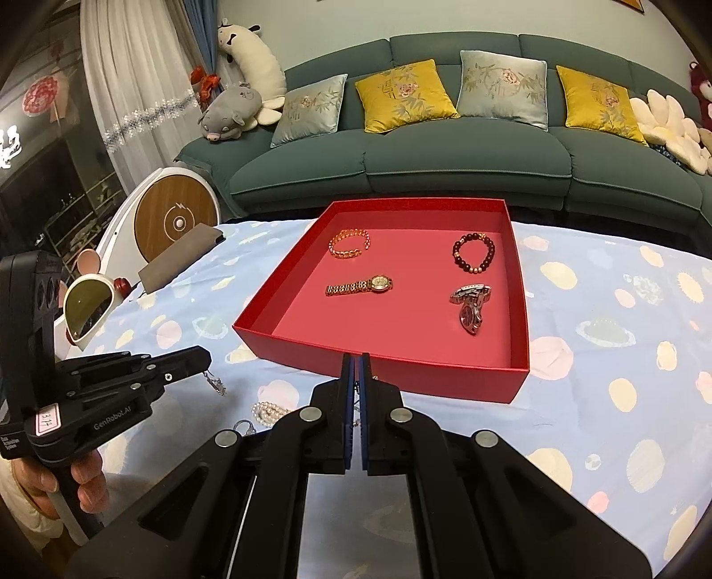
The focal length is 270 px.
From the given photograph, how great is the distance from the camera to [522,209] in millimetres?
867

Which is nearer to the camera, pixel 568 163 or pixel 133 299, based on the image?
pixel 133 299

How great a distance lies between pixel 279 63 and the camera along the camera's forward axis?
133.7 centimetres

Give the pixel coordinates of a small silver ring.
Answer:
[244, 428]

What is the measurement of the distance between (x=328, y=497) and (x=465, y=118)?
1244mm

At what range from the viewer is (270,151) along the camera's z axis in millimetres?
1182

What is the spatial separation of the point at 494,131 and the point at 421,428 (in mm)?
1004

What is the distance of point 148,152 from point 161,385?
5.288ft

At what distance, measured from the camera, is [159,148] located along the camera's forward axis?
113.1 cm

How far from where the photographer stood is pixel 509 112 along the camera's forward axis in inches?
32.44

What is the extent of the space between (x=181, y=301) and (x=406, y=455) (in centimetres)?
42.3

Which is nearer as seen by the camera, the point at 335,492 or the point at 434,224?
the point at 335,492

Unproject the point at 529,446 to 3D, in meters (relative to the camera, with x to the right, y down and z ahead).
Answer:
(0.120, 0.109, 0.138)

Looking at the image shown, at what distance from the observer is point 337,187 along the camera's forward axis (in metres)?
0.952

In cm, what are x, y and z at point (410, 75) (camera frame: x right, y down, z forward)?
(24.9, -98.2, 95.7)

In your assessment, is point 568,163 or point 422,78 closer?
point 568,163

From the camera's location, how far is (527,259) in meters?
0.273

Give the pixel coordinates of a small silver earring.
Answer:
(215, 383)

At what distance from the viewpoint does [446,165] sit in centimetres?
75.4
